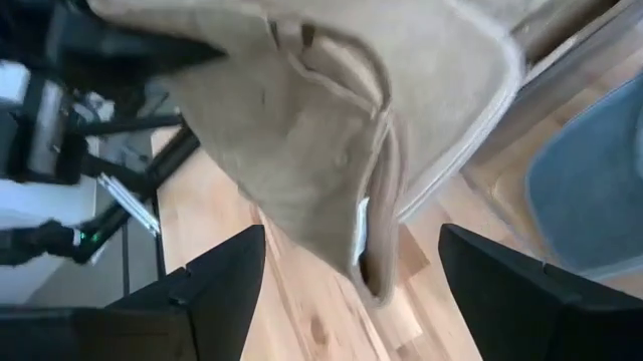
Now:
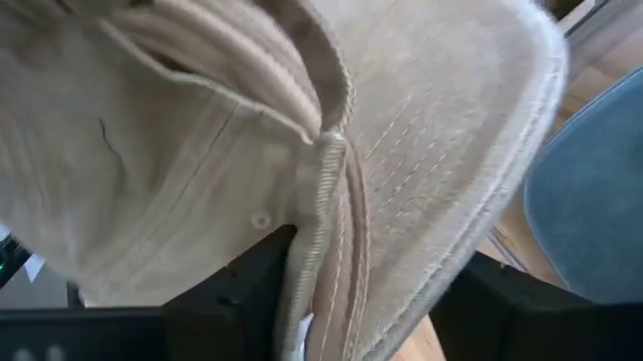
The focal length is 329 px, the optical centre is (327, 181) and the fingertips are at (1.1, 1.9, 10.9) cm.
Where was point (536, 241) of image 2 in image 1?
[532, 218]
